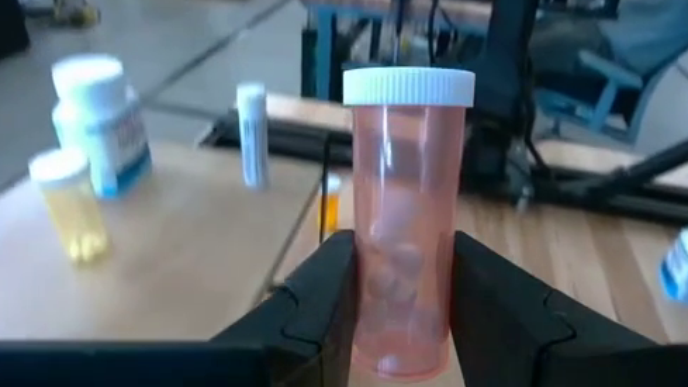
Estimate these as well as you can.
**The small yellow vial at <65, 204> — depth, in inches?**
10.0 inches

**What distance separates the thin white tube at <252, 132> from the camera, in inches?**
12.4 inches

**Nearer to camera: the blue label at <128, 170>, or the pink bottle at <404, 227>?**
the pink bottle

